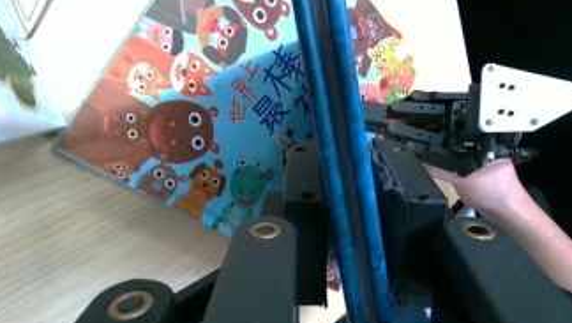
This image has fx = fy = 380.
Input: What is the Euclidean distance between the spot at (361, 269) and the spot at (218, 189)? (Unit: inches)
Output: About 8.1 in apart.
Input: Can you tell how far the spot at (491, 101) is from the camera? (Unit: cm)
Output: 27.1 cm, roughly.
